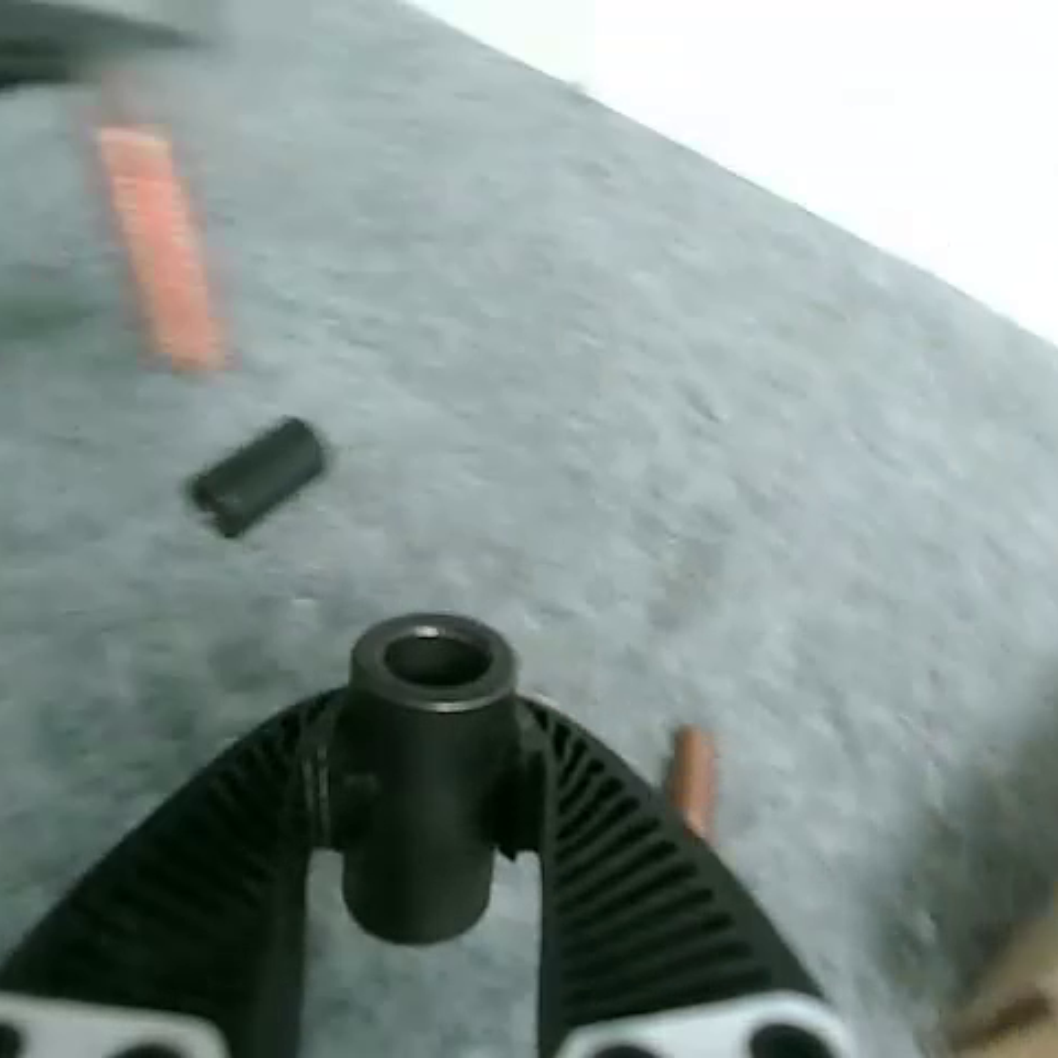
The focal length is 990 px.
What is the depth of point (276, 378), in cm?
28.1
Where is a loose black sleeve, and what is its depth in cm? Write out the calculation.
Location: (258, 472)
Endpoints: (208, 512), (317, 434)
Size in the image = √((317 - 208)² + (512 - 434)²) = 134 px
Actual size ≈ 3.4 cm
Depth = focal length × actual size / size in the image = 990 × 3.4 / 134 = 25.1 cm
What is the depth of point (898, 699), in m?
0.259
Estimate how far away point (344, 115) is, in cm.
39.2
